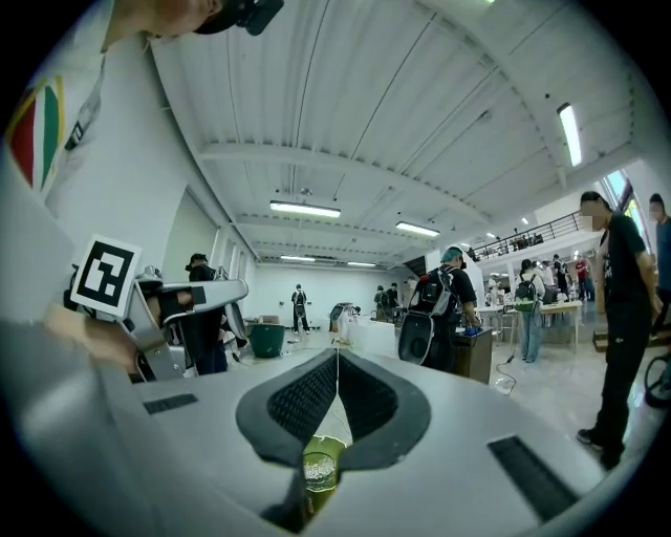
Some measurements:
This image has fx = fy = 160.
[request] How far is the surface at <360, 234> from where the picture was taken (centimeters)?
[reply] 396.9 centimeters
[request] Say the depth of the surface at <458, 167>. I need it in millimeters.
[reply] 1753 millimeters
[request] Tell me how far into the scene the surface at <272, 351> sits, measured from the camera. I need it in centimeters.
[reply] 271.4 centimeters
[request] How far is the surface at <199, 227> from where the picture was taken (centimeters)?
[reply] 224.6 centimeters
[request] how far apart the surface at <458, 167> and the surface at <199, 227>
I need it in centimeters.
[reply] 432.6 centimeters
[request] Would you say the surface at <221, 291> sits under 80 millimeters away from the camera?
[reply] No
